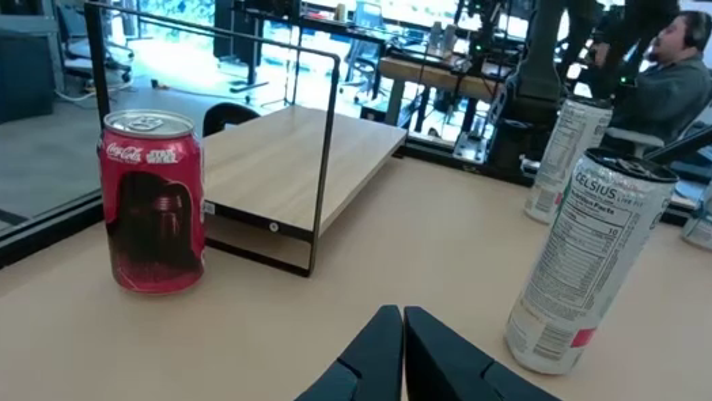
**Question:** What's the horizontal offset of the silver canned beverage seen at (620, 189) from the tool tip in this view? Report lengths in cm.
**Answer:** 14.2 cm right.

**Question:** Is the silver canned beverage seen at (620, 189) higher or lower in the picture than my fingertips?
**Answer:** Higher.

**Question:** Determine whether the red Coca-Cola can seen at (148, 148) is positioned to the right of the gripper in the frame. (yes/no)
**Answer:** No.

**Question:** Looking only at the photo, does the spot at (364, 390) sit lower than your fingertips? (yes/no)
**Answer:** Yes.

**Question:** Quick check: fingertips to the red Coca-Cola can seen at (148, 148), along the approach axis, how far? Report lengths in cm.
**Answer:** 17.3 cm.

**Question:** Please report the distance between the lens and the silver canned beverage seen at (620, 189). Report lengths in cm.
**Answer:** 25.6 cm.

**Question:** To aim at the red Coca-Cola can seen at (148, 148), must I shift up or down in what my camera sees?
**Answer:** Up.

